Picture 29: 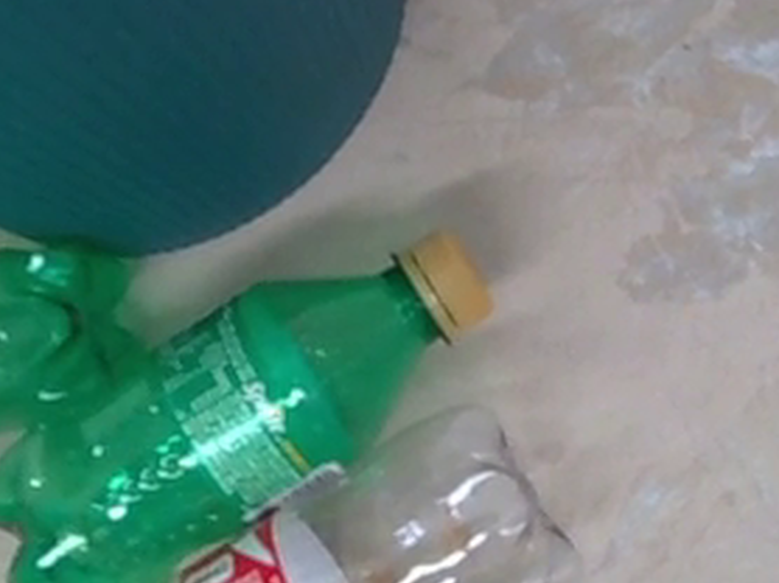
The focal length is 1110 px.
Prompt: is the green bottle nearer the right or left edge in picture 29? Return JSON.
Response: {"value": "left"}

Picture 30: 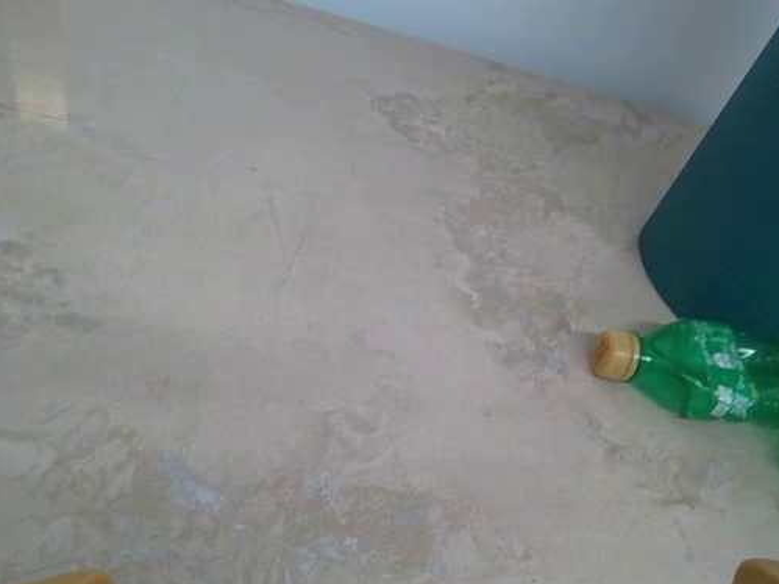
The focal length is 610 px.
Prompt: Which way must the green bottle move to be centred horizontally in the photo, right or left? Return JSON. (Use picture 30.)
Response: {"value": "left"}

